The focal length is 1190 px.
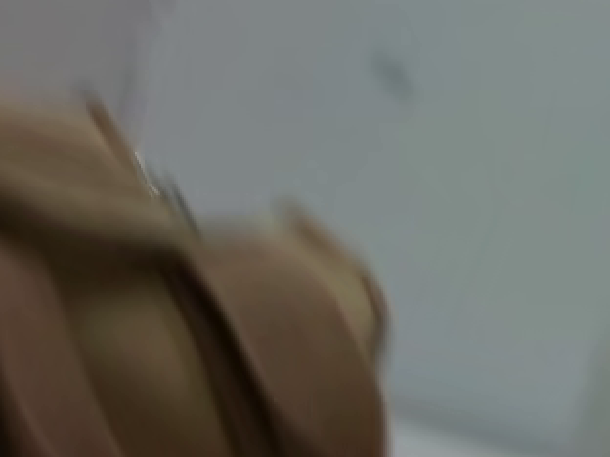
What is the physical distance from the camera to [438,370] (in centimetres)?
96.8

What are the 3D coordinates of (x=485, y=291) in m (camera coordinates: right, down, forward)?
(0.145, 0.051, 0.953)

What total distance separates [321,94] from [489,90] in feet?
0.440

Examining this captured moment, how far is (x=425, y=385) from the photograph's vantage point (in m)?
0.971

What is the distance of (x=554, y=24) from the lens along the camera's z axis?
0.913 m

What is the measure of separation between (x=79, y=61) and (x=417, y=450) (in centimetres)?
37.7

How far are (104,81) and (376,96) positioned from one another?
0.217 meters

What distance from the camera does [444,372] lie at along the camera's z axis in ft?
3.176

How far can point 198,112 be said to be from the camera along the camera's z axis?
96.1 cm

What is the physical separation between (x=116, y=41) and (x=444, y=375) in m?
0.372

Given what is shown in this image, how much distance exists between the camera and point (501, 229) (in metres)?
0.943

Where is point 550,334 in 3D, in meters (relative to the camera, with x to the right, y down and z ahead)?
(0.197, 0.086, 0.949)

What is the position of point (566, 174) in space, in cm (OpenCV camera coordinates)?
(20.6, -4.2, 92.7)

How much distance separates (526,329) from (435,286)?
0.081m

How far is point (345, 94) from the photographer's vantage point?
94.8cm

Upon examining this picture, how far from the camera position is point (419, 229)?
0.955 metres

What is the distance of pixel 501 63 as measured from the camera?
0.925 m

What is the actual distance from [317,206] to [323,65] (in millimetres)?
114
